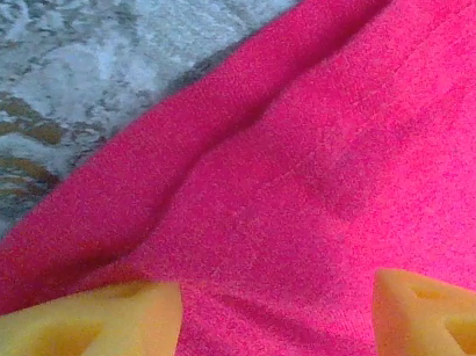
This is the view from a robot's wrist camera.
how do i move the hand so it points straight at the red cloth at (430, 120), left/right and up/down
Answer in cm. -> Adjust 3.9 centimetres right and 2.4 centimetres up.
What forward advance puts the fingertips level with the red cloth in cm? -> I'd say 3.4 centimetres.
